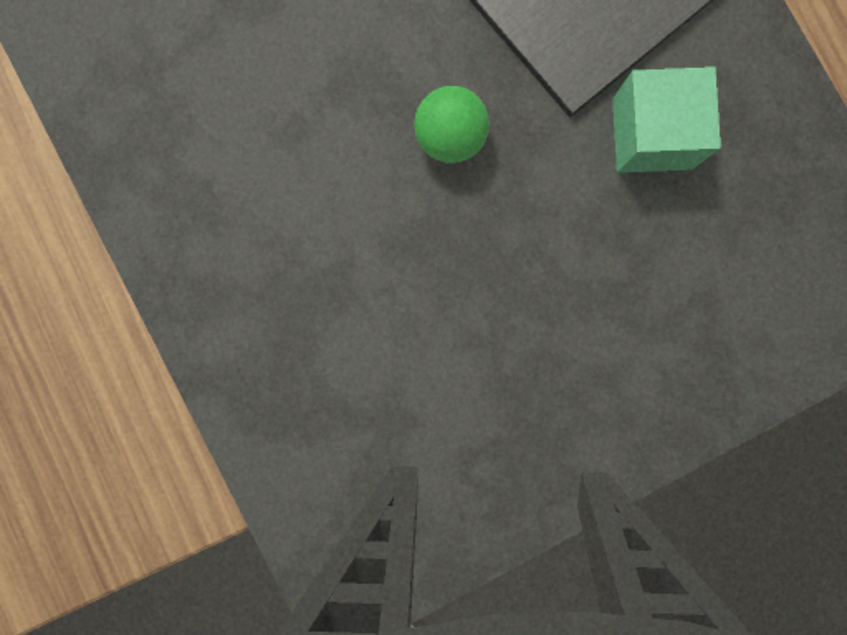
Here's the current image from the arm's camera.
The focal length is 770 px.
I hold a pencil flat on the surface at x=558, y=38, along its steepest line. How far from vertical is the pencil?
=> 90°
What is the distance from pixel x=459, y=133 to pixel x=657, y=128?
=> 10.7 centimetres
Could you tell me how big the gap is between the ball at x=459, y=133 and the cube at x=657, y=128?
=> 7.7 centimetres
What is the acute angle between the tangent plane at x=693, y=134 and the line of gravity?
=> 90°
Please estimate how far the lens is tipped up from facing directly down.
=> 4°
